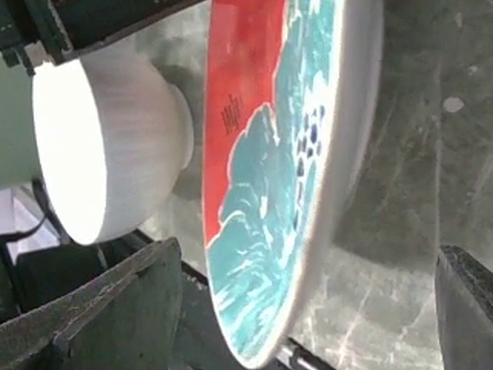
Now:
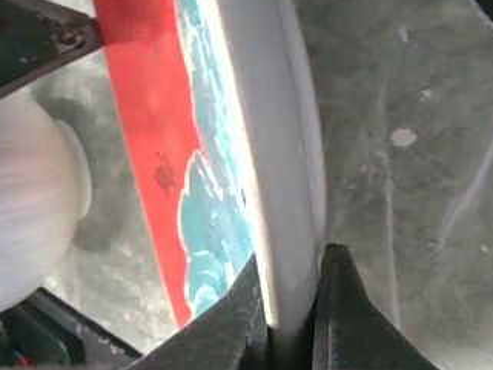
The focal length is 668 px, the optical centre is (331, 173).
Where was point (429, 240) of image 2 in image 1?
[467, 190]
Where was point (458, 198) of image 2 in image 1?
out of view
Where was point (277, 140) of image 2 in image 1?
[345, 71]
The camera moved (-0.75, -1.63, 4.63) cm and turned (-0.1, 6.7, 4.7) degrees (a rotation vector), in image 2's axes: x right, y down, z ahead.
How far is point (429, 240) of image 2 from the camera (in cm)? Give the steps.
Same point in image 1: (467, 190)
Lens distortion: small
Corrected for the turn = (467, 190) rotated by (0.1, -6.7, -4.7) degrees = (388, 181)
Shift in y = 181 - 240 = -59 px
Pixels from centre = 181 - 173 = 8 px
Depth = (focal length * move down - pixels from centre * move ahead) / shift = (668 * (-1.63) - 8 * 4.63) / (-59) = (-1088.84 - 37.04) / (-59) = -1125.88 / (-59) = 19.1 cm
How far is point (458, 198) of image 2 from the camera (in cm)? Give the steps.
Same point in image 1: out of view, so can't triangulate
Estimated depth ≈ 18.1 cm
